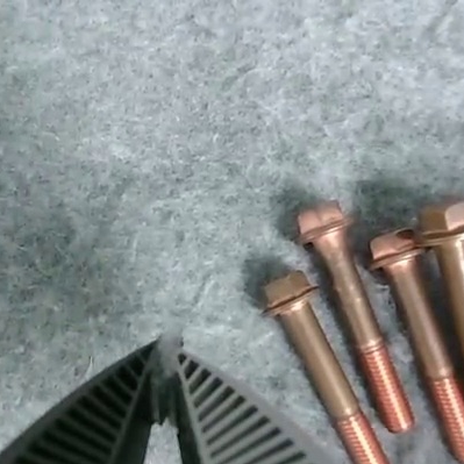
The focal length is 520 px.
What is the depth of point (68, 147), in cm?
18.9
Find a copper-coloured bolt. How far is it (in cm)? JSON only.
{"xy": [325, 226], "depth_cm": 16.4}
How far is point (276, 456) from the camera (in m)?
0.090
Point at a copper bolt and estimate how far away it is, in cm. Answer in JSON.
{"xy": [397, 252], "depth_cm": 16.1}
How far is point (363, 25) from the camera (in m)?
0.185
